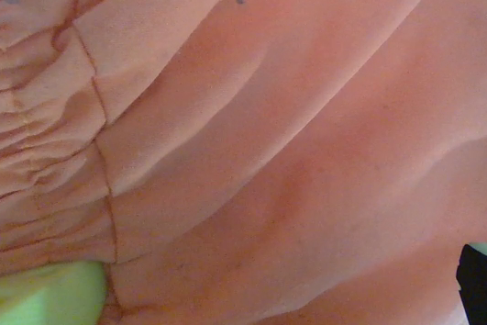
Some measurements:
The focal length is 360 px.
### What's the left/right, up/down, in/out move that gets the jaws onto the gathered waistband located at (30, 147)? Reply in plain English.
2.1 inches to the left, 1.4 inches up and 0.0 inches back from the fingertips.

